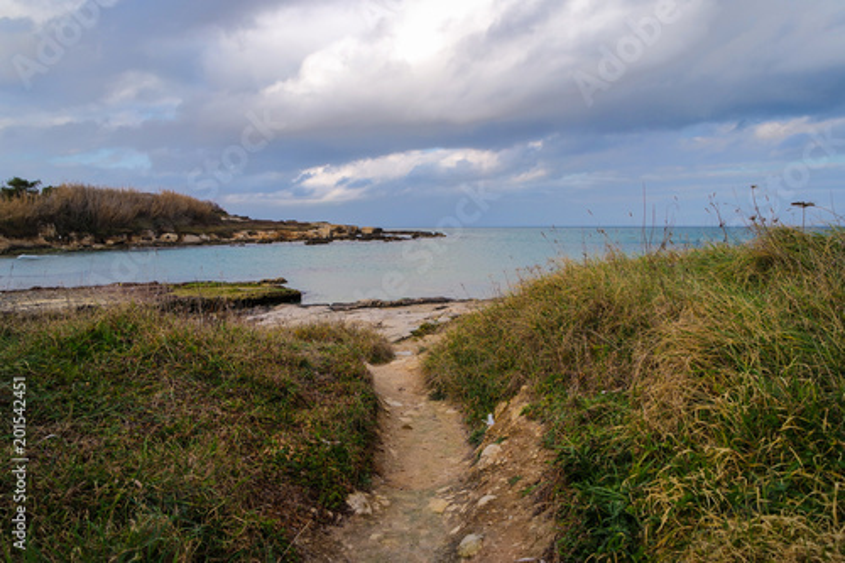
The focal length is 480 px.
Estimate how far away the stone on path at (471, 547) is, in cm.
314.3
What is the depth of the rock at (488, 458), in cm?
423.4
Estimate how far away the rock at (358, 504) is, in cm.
384.0
